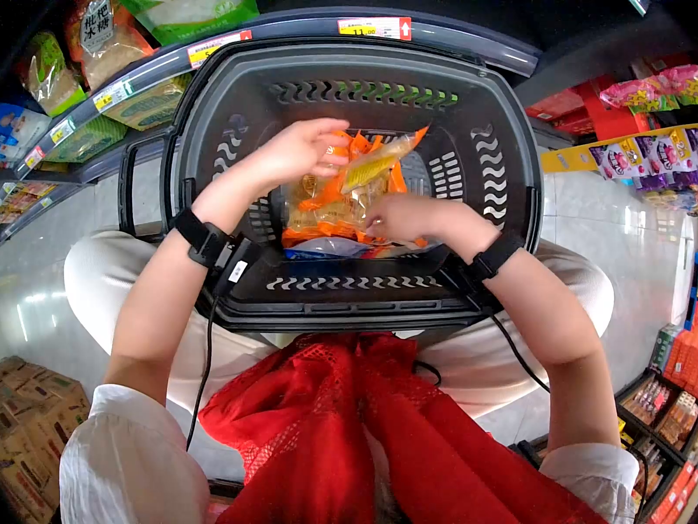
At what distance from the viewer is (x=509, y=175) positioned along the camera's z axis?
0.353 m

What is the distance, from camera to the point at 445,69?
29.3cm

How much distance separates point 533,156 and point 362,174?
0.882 feet

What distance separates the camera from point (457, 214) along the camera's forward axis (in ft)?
0.833

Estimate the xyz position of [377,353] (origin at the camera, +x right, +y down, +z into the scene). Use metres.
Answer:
(0.036, 0.118, 0.333)

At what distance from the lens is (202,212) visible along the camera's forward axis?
0.680ft

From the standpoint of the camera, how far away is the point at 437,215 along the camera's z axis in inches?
10.35

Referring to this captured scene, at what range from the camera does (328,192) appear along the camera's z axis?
0.354 m

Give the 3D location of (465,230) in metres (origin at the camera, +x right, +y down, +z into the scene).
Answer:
(0.114, -0.032, 0.247)

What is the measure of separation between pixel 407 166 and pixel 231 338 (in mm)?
555

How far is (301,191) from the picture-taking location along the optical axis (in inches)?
18.59

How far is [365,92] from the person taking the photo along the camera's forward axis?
36.8cm

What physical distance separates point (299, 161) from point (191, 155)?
170 millimetres

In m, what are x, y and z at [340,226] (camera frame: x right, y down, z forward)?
(-0.015, -0.062, 0.471)

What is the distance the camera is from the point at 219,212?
21.3cm
